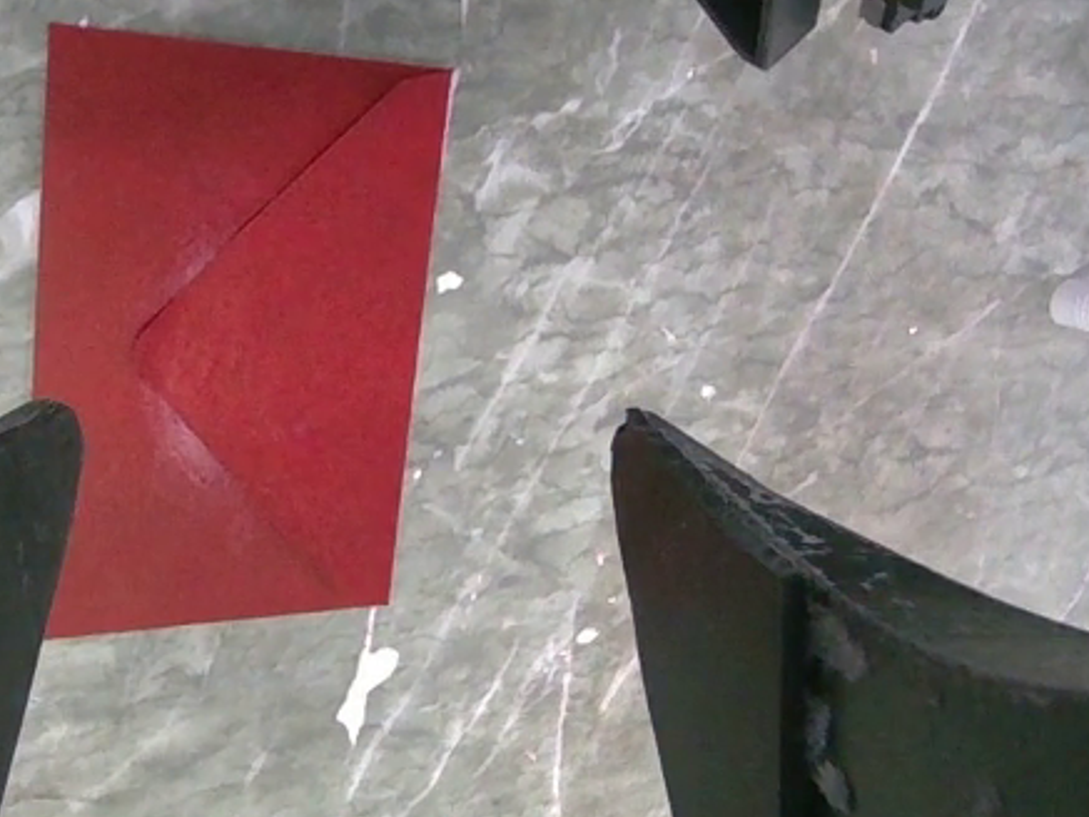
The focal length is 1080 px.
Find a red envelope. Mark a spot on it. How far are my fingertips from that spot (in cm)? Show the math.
Where the fingertips would meet: pixel (341, 424), depth ≈ 14.9 cm
Red envelope: pixel (237, 155), depth ≈ 29.1 cm
Ahead = object depth - fingertip depth = 29.1 - 14.9 = 14.2 cm
Right of the fingertips ≈ -3.4 cm
Down from the fingertips ≈ -5.6 cm
Distance = √(ahead² + right² + down²) = √(14.2² + (-3.4)² + (-5.6)²) = 15.6 cm
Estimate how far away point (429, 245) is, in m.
0.318
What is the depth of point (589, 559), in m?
0.370
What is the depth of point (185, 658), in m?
0.317
